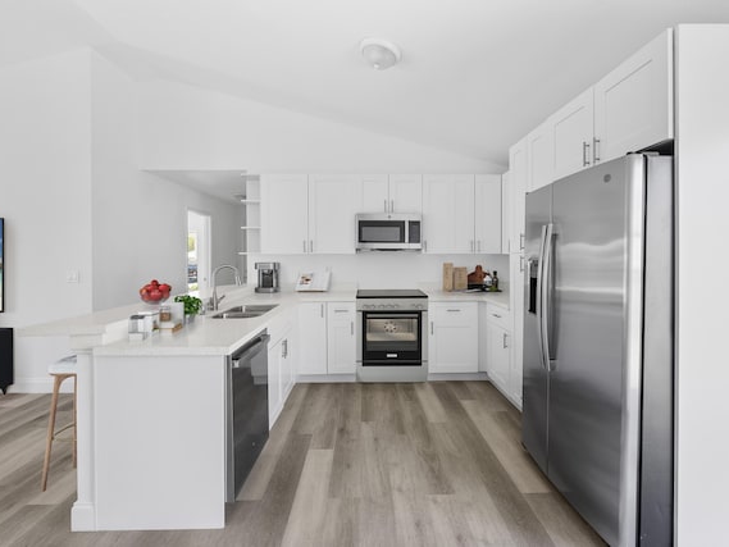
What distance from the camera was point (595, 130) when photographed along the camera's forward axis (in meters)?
2.04

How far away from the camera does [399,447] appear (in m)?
2.70

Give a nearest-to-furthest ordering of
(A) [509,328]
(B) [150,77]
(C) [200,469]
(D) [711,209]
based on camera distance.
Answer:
(D) [711,209]
(C) [200,469]
(A) [509,328]
(B) [150,77]

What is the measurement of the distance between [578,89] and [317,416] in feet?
10.00

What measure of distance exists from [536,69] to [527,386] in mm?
2006

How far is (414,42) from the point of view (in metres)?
2.55

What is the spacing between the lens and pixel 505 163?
4.53 meters

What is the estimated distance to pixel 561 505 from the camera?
2.06 meters

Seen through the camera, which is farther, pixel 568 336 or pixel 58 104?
pixel 58 104

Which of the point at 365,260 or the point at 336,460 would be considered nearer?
the point at 336,460

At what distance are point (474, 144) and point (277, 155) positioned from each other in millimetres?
2150

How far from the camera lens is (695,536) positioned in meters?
1.56

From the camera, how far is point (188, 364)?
6.29 ft

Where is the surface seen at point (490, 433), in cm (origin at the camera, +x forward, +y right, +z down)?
(290, 91, 116)

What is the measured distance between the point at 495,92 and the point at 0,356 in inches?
188

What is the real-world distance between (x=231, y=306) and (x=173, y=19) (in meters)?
2.21

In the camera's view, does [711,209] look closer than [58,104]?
Yes

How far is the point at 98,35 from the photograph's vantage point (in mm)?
3541

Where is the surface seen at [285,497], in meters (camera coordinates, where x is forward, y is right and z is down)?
(2.17, -0.42, 1.20)

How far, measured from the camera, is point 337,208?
174 inches

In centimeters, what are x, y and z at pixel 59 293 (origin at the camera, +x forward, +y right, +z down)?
(384, -285, 19)

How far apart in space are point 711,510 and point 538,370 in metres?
0.91

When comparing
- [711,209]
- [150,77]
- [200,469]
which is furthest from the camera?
[150,77]
